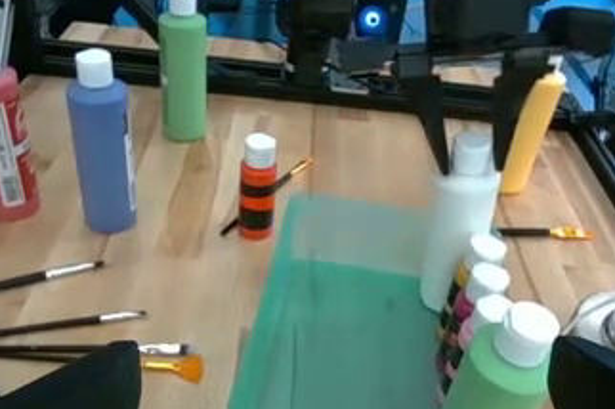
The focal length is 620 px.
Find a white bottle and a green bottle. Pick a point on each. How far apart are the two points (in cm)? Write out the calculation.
White bottle: at (465, 192), depth: about 45.6 cm
Green bottle: at (180, 23), depth: about 62.6 cm
Gap across the image: about 31.0 cm
Depth gap = 62.6 - 45.6 = 17.0 cm
Total distance = sqrt(gap across the image^2 + depth gap^2) = sqrt(31.0^2 + 17.0^2) = 35.4 cm
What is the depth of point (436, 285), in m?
0.525
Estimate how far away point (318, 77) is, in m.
0.811
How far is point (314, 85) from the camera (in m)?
0.817
